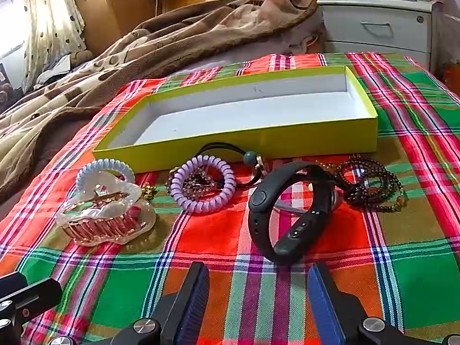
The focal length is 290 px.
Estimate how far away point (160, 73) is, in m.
0.640
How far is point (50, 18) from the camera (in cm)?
169.5
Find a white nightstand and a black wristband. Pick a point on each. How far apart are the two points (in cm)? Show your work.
White nightstand: pixel (358, 22), depth ≈ 81.2 cm
Black wristband: pixel (309, 226), depth ≈ 17.6 cm
Gap in the image plane ≈ 68.8 cm
Depth gap = 81.2 - 17.6 = 63.6 cm
Total distance = √(gap in the image plane² + depth gap²) = √(68.8² + 63.6²) = 93.7 cm
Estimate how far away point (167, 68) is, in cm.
64.7
